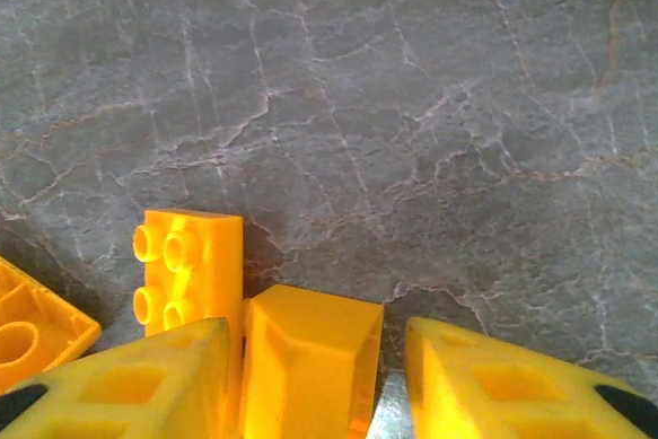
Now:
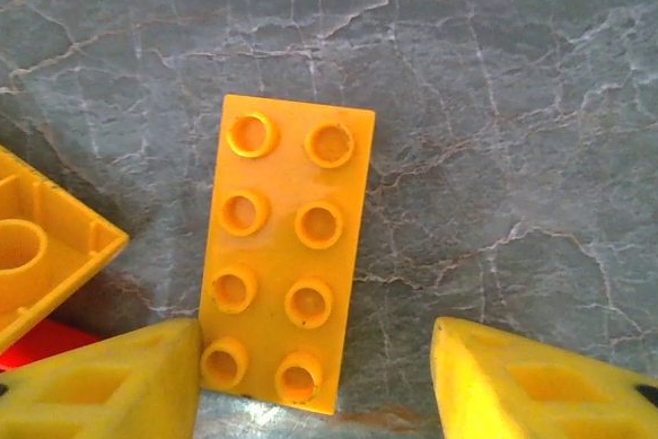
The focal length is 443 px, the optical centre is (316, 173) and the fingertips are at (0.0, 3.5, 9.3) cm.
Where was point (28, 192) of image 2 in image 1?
[29, 297]
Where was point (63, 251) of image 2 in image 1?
[51, 342]
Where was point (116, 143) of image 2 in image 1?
[93, 248]
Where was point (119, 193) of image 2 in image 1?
[99, 287]
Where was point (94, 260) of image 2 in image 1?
[71, 347]
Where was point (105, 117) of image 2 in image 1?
[84, 229]
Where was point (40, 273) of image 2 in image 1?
[32, 362]
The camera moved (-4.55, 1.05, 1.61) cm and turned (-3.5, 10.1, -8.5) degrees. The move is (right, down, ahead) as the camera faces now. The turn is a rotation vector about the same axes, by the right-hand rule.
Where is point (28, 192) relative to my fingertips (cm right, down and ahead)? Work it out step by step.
In image 1: (29, 297)
Lens distortion: small
Corrected for the turn = (29, 297) rotated by (3.5, -10.1, 8.5) degrees = (-109, 229)
Parallax in x = -109 - 28 = -137 px
Pixels from centre = -109 - 316 = -425 px
Depth = (focal length * move right - pixels from centre * move ahead) / parallax = (443 * (-4.55) - (-425) * 1.61) / (-137) = (-2015.65 - (-684.25)) / (-137) = -1331.4 / (-137) = 9.7 cm
Right of the camera = (x - centre x) * depth / focal length = (28 - 316) * 9.7 / 443 = -6.3 cm
Down from the camera = (y - centre y) * depth / focal length = (192 - 173) * 9.7 / 443 = 0.4 cm
From the fingertips = (right, down, depth) - fingertips = (-6.3, 0.4, 9.7) - (0.0, 3.5, 9.3) = (-6.3, -3.1, 0.4) cm
Between the fingers? no
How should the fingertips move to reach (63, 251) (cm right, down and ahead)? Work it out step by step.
In image 1: (51, 342)
Lens distortion: small
Corrected for the turn = (51, 342) rotated by (3.5, -10.1, 8.5) degrees = (-86, 281)
Parallax in x = -86 - 63 = -149 px
Pixels from centre = -86 - 316 = -402 px
Depth = (focal length * move right - pixels from centre * move ahead) / parallax = (443 * (-4.55) - (-402) * 1.61) / (-149) = (-2015.65 - (-647.22)) / (-149) = -1368.43 / (-149) = 9.2 cm
Right of the camera = (x - centre x) * depth / focal length = (63 - 316) * 9.2 / 443 = -5.3 cm
Down from the camera = (y - centre y) * depth / focal length = (251 - 173) * 9.2 / 443 = 1.6 cm
From the fingertips = (right, down, depth) - fingertips = (-5.3, 1.6, 9.2) - (0.0, 3.5, 9.3) = (-5.3, -1.9, -0.1) cm
Between the fingers? no
